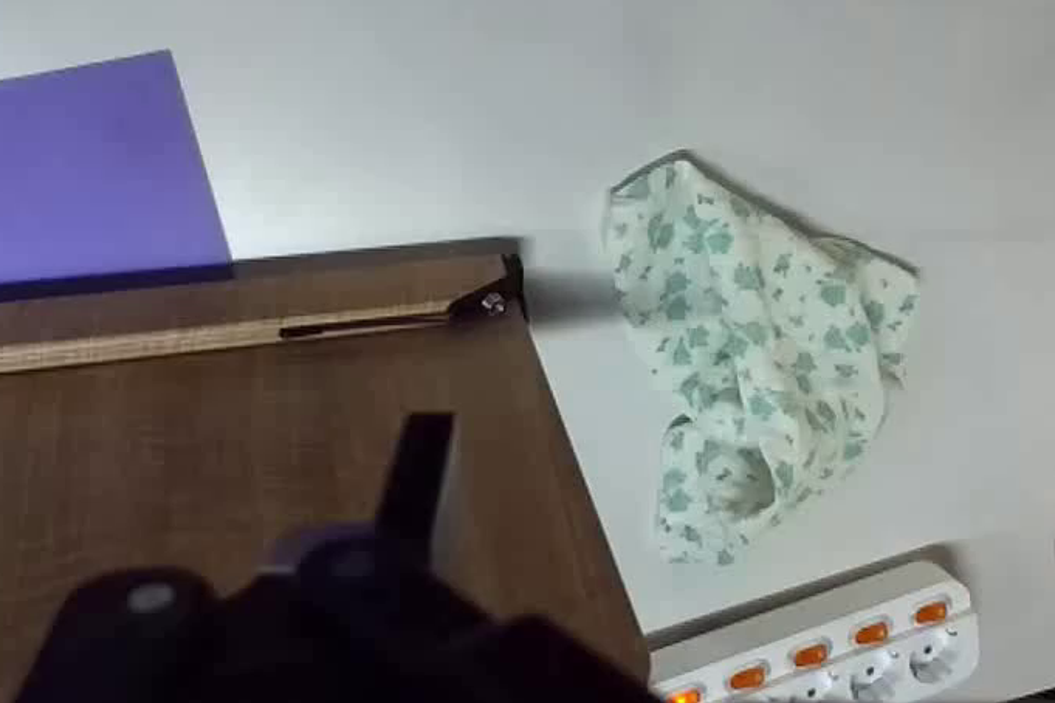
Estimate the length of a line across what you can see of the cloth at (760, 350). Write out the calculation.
Physical size ≈ 16.0 cm
Edges: (652, 370), (911, 324)
Size in pixels = √((911 − 652)² + (370 − 324)²) = 263 px
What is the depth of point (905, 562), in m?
0.744
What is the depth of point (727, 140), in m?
0.625
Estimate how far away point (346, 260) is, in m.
0.594
